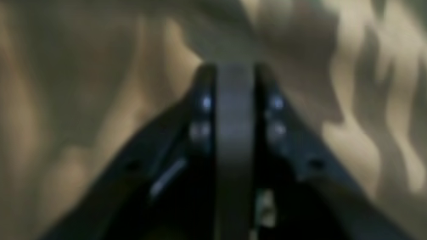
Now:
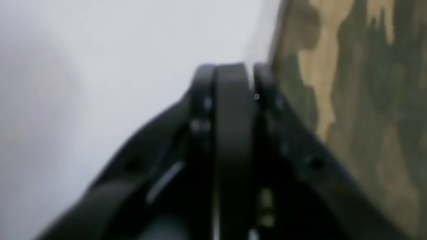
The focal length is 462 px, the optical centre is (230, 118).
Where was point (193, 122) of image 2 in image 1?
on the gripper
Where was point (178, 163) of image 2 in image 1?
on the gripper
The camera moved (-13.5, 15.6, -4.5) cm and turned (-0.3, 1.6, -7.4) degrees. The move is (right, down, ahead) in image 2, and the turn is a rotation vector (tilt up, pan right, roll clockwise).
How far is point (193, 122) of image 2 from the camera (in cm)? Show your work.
In image 1: it moves with the camera, so can't triangulate
Depth ≈ 9.8 cm
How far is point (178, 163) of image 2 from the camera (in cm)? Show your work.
In image 1: it moves with the camera, so can't triangulate
Depth ≈ 8.8 cm
